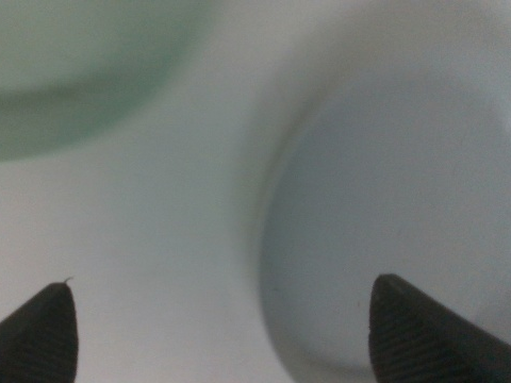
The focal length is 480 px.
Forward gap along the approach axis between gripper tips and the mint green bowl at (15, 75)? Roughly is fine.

9 centimetres.

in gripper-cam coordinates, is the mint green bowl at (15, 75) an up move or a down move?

Up.

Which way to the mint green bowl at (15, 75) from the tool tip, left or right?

Left.

